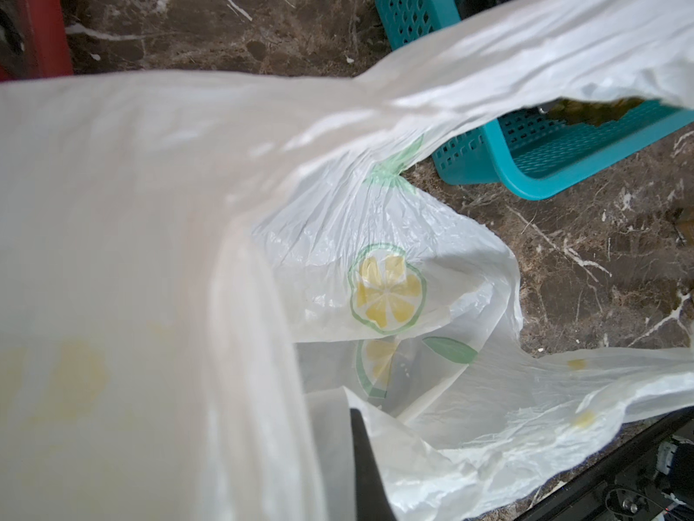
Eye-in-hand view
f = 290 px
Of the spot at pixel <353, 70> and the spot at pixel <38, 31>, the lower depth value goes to the spot at pixel <38, 31>.
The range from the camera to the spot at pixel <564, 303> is 347mm.
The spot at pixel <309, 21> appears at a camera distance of 270mm.
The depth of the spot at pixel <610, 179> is 381mm.
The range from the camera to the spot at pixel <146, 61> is 226mm.
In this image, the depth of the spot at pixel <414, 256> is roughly 221mm.
